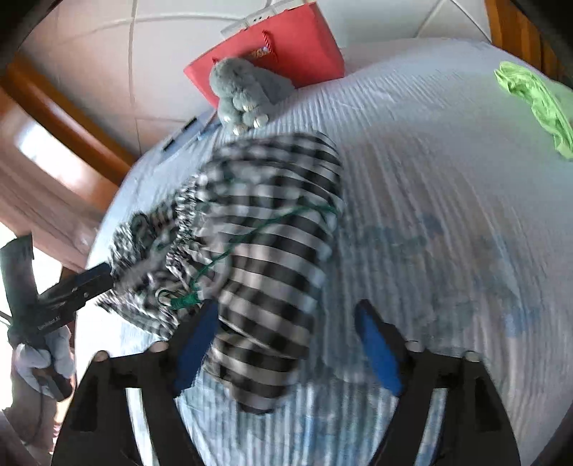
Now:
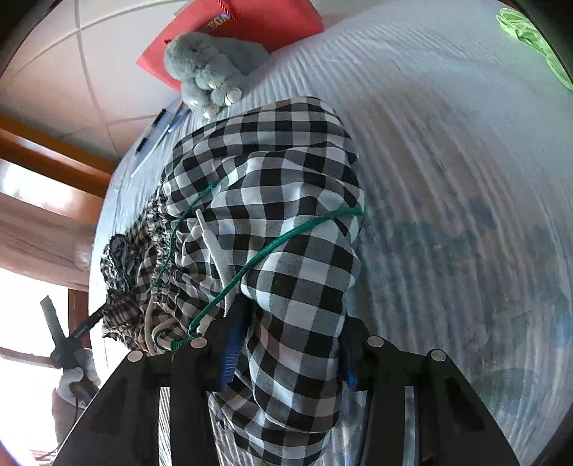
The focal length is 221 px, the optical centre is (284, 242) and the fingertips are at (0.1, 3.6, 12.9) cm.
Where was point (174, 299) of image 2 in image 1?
[183, 263]
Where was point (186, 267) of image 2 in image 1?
[201, 237]
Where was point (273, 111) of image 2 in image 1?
[290, 138]
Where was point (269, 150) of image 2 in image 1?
[282, 165]
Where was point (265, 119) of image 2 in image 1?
[283, 142]
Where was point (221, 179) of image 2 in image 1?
[244, 179]
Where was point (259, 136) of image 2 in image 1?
[278, 153]
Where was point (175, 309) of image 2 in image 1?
[182, 271]
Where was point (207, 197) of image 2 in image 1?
[230, 191]
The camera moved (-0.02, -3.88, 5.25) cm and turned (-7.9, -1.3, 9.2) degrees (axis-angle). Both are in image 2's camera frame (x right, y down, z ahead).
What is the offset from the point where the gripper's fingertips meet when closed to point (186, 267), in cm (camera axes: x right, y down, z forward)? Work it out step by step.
Match in image 1: (201, 237)
Lens distortion: small
With the camera's turn undone = (201, 237) rotated by (7.9, 1.3, -9.2) degrees = (204, 220)
Shift in y = 220 - 267 = -47 px
Pixels from centre = 220 - 242 = -22 px
Depth = (focal length * move down - pixels from centre * move ahead) / shift = (221 * (-3.88) - (-22) * 5.25) / (-47) = (-857.48 - (-115.5)) / (-47) = -741.98 / (-47) = 15.8 cm
Right of the camera: about -7.5 cm
Down from the camera: about 1.9 cm
From the fingertips = (right, down, depth) - fingertips = (-7.5, 1.9, 15.8) - (0.1, 3.6, 12.9) = (-7.6, -1.7, 2.9) cm
Between the fingers? no
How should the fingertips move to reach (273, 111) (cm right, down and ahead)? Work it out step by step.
Match in image 1: (290, 138)
Lens distortion: too large to triangulate
Depth: about 13.7 cm
Right of the camera: about -0.8 cm
Down from the camera: about -9.3 cm
From the fingertips = (right, down, depth) - fingertips = (-0.8, -9.3, 13.7) - (0.1, 3.6, 12.9) = (-0.9, -12.9, 0.8) cm
Between the fingers? no
